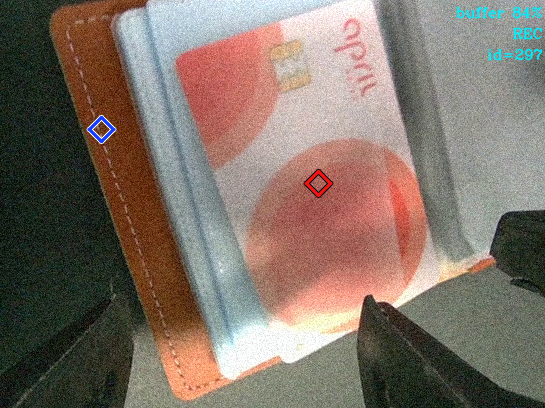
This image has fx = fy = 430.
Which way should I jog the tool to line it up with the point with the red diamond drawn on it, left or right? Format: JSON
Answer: {"estimate": "right"}
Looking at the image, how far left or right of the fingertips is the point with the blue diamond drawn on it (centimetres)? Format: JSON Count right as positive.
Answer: {"right_cm": -3.4}
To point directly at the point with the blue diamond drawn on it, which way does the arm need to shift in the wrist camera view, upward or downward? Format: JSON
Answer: {"estimate": "up"}
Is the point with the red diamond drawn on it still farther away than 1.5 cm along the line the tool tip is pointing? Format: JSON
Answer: {"estimate": true}
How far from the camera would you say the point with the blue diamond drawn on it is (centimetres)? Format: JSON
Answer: {"estimate_cm": 10.0}
